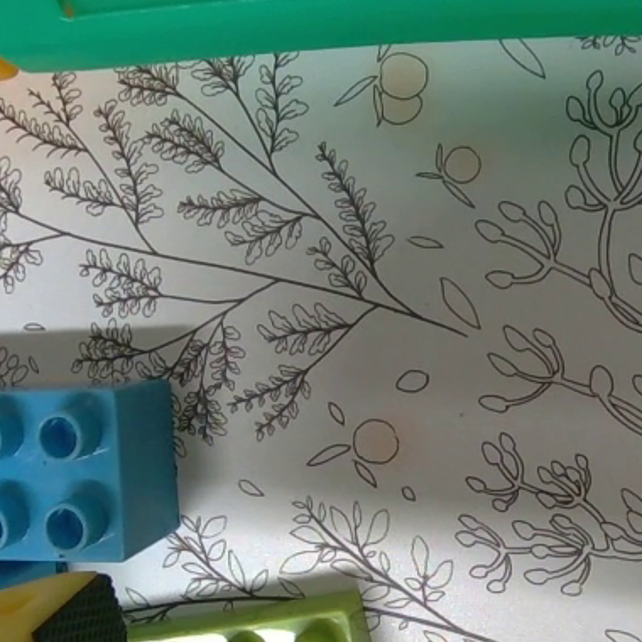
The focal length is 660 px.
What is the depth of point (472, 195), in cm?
12.3
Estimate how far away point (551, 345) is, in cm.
12.1
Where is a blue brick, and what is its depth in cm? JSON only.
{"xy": [14, 467], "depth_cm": 12.0}
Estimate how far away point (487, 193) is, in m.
0.12
